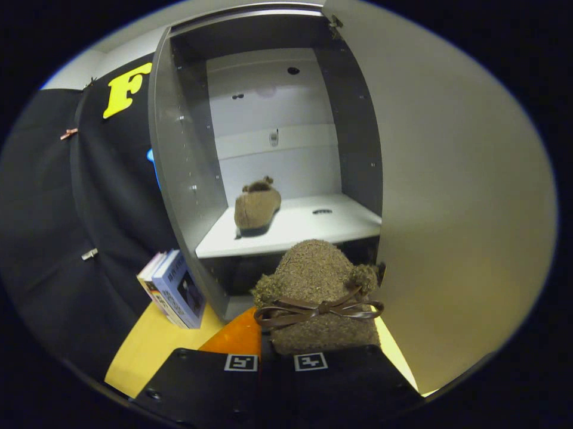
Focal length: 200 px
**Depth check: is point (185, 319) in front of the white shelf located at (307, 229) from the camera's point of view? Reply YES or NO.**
NO

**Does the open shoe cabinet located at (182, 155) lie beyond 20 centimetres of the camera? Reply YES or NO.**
YES

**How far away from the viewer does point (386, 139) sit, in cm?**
I'd estimate 24.7 centimetres.

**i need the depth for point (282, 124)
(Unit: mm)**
Somewhere near 483 millimetres.

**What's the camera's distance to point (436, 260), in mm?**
The depth is 176 millimetres.

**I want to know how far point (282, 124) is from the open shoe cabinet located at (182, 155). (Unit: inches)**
About 11.5 inches.

